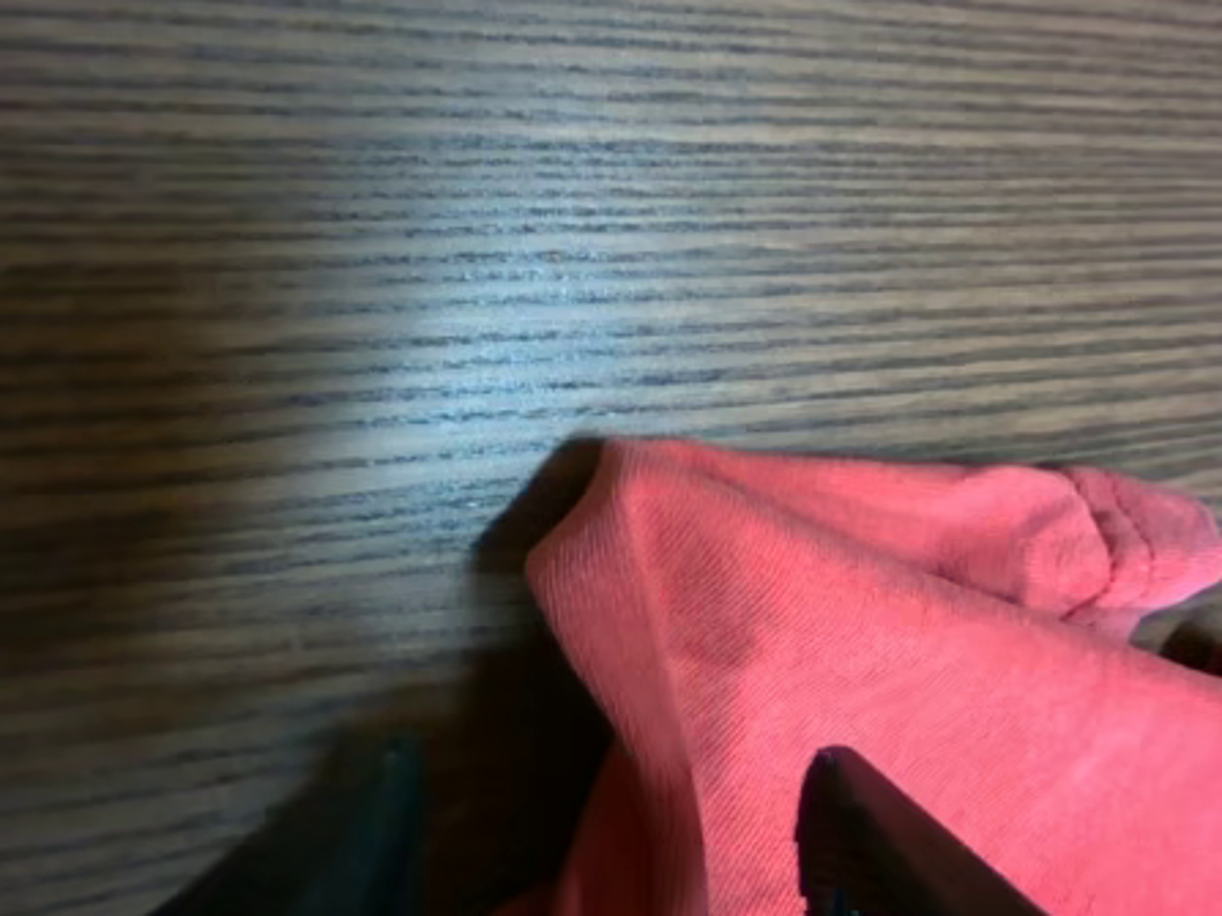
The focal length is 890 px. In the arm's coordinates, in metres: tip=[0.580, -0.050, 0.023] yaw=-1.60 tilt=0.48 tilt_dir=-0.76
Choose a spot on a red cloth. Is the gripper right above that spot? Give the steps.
Red cloth: pixel (807, 602)
Going straight down, the gripper lands at: (546, 693)
Offset right in the picture ≈ 0.030 m
Offset up in the picture ≈ 0.015 m
Picture right, in the arm's axes = (cos(yaw), sin(yaw)) = (cos(-1.60), sin(-1.60)) = (-0.029, -1.000)
Picture up, in the arm's axes = (-sin(yaw), cos(yaw)) = (1.000, -0.029)
Move = offset right × picture right + offset up × picture up = 0.030 × (-0.029, -1.000) + 0.015 × (1.000, -0.029) = (0.014, -0.030) m
Target = tip + move = (0.580, -0.050) + (0.014, -0.030) = (0.594, -0.080) m
Distance to move = √(0.014² + (-0.030)²) = 0.033 m
Lined up (within 0.02 m)? 0.033 ≥ 0.02, so no
